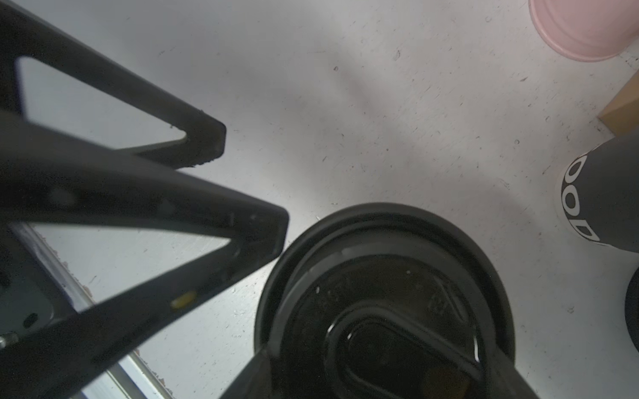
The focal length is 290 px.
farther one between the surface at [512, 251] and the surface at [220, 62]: the surface at [220, 62]
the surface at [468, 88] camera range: 0.205 meters
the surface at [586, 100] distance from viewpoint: 0.194 meters
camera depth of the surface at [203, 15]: 0.236 meters
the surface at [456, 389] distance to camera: 0.077 meters
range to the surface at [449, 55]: 0.209 meters
